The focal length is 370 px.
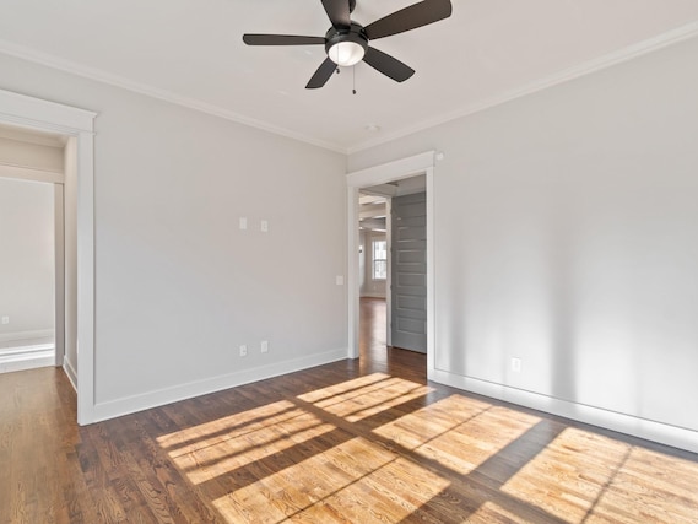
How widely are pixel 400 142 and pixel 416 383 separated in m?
2.85

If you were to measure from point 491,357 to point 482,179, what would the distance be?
5.89 ft

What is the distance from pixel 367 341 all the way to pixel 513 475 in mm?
4132

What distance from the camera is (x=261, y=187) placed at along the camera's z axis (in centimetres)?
422

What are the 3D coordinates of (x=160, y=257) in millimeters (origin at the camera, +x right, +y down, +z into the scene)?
(-1789, -47, 3402)

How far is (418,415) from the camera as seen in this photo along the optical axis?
329 centimetres

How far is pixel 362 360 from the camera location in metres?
5.16

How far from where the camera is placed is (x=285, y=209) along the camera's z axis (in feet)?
14.6

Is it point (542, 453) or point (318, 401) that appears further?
point (318, 401)

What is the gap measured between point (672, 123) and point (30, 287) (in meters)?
9.06

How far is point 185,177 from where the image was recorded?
3.58m

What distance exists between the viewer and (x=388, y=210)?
6.11 metres

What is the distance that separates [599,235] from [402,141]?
235 centimetres

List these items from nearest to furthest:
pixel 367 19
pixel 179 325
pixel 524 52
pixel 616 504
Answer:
pixel 616 504
pixel 367 19
pixel 524 52
pixel 179 325

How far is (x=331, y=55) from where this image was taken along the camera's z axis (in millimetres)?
2329

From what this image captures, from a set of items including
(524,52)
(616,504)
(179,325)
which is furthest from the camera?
(179,325)

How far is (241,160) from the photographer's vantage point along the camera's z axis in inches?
159

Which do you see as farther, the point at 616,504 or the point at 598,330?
the point at 598,330

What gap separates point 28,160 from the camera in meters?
4.27

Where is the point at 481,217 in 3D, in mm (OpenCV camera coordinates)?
(1343, -452, 3835)

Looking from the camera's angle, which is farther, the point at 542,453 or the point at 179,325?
the point at 179,325

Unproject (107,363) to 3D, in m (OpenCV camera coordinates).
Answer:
(-2.10, 0.88, 3.11)

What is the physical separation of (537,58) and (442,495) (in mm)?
3252
